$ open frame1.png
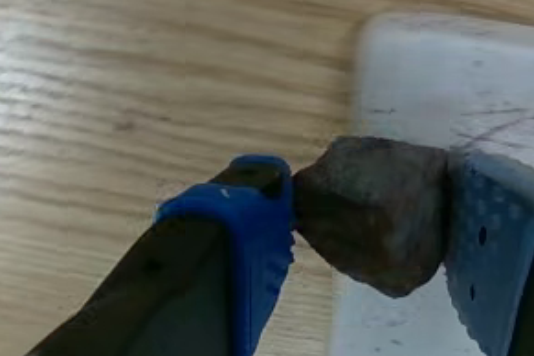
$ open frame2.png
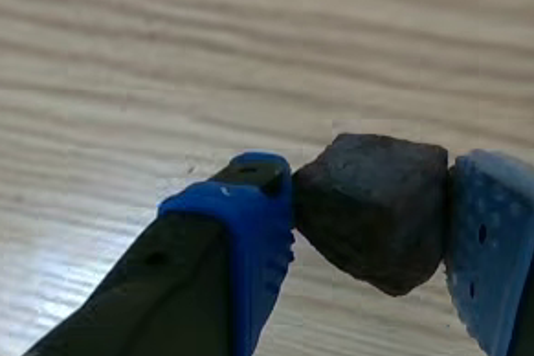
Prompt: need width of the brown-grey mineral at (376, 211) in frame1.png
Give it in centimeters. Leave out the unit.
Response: 2.8

